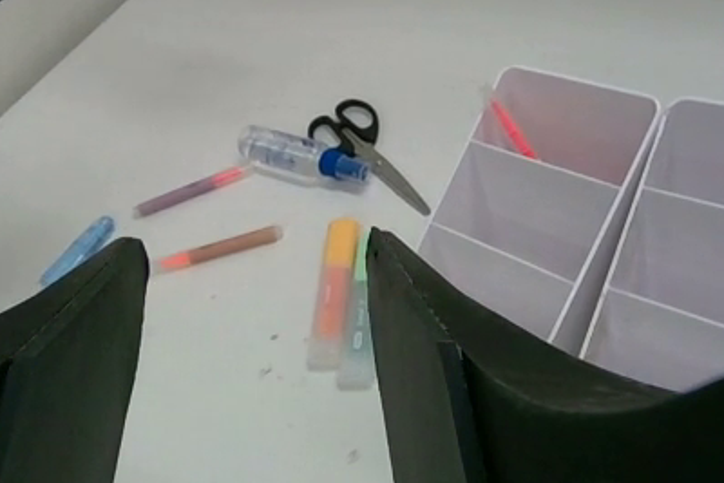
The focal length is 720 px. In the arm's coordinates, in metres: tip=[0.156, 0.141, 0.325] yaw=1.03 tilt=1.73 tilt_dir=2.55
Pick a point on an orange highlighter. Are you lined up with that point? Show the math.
Orange highlighter: at (342, 234)
Spot straight below the gripper: below the image
Offset right in the image ≈ -0.049 m
Offset up in the image ≈ 0.272 m
Image right, in the arm's axes = (cos(yaw), sin(yaw)) = (cos(1.03), sin(1.03)) = (0.515, 0.857)
Image up, in the arm's axes = (-sin(yaw), cos(yaw)) = (-0.857, 0.515)
Move = offset right × image right + offset up × image up = -0.049 × (0.515, 0.857) + 0.272 × (-0.857, 0.515) = (-0.258, 0.098) m
New position = tip + move = (0.156, 0.141) + (-0.258, 0.098) = (-0.102, 0.239) m
Distance to move = √((-0.258)² + 0.098²) = 0.276 m
Lined up (within 0.02 m)? 0.276 ≥ 0.02, so no
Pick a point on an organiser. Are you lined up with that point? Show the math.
Organiser: at (523, 228)
Spot straight below the gripper: below the image
Offset right in the image ≈ 0.075 m
Offset up in the image ≈ 0.212 m
Image right, in the arm's axes = (cos(yaw), sin(yaw)) = (cos(1.03), sin(1.03)) = (0.515, 0.857)
Image up, in the arm's axes = (-sin(yaw), cos(yaw)) = (-0.857, 0.515)
Move = offset right × image right + offset up × image up = 0.075 × (0.515, 0.857) + 0.212 × (-0.857, 0.515) = (-0.143, 0.173) m
New position = tip + move = (0.156, 0.141) + (-0.143, 0.173) = (0.013, 0.314) m
Distance to move = √((-0.143)² + 0.173²) = 0.224 m
Lined up (within 0.02 m)? 0.224 ≥ 0.02, so no
